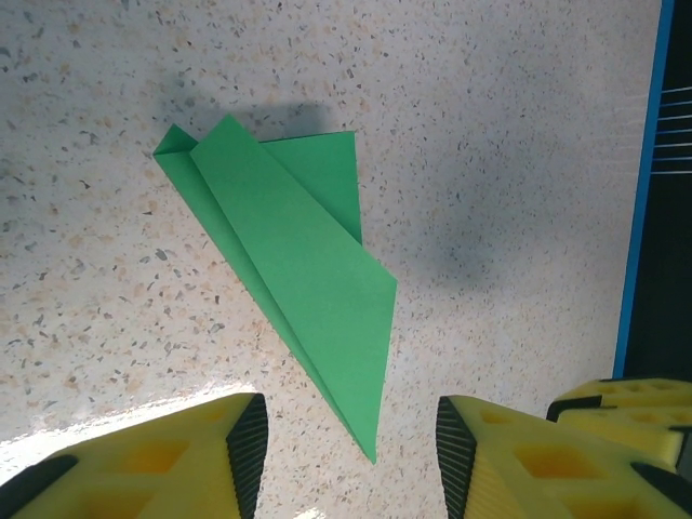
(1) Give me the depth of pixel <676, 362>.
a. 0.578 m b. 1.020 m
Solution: a. 0.578 m
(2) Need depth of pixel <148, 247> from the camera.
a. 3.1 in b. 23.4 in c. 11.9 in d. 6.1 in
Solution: d. 6.1 in
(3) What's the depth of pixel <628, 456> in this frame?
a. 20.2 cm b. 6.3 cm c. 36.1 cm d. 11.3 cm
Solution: b. 6.3 cm
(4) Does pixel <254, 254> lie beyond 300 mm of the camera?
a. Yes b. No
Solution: b. No
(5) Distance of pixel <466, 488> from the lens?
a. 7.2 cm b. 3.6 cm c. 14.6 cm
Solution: a. 7.2 cm
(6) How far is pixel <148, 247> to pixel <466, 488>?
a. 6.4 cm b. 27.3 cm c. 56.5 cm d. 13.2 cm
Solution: d. 13.2 cm
